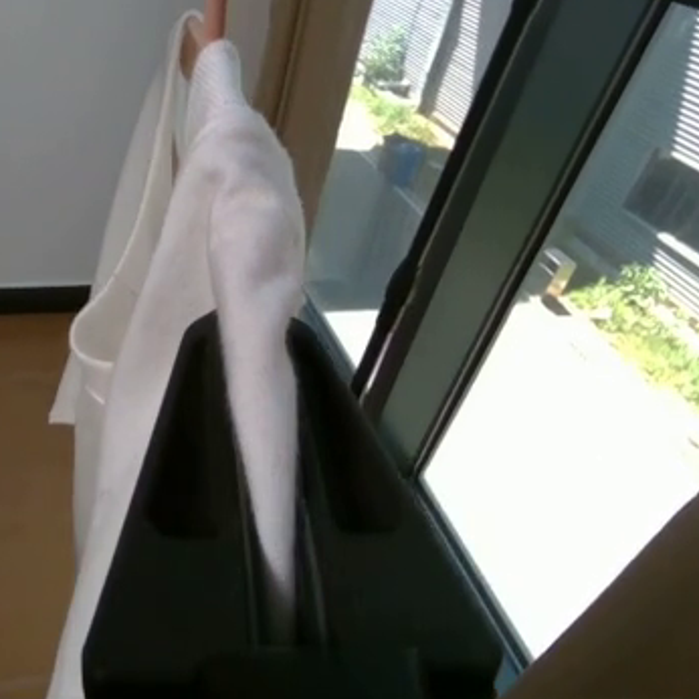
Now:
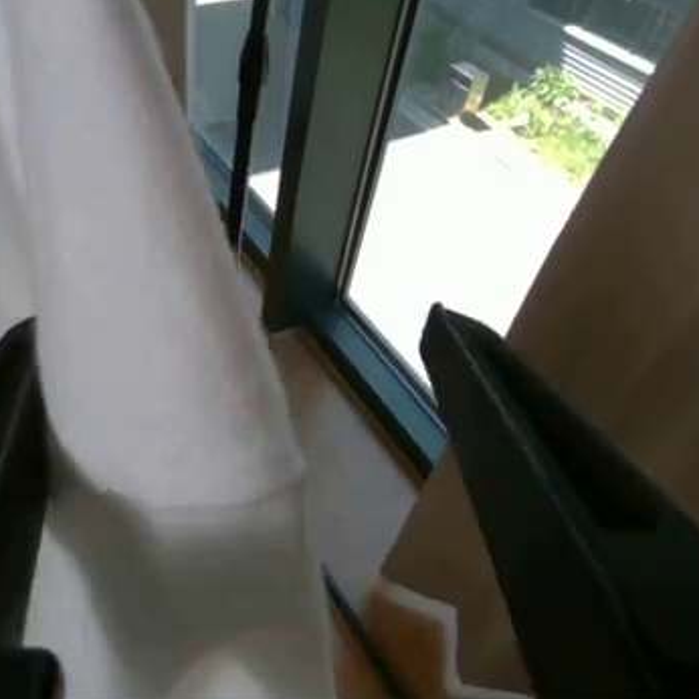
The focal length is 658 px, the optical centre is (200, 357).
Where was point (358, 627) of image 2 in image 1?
out of view
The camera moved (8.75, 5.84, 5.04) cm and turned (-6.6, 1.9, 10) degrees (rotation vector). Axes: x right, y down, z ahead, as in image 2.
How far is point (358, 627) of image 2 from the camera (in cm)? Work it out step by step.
In image 1: out of view, so can't triangulate
Depth by eye: about 114.3 cm
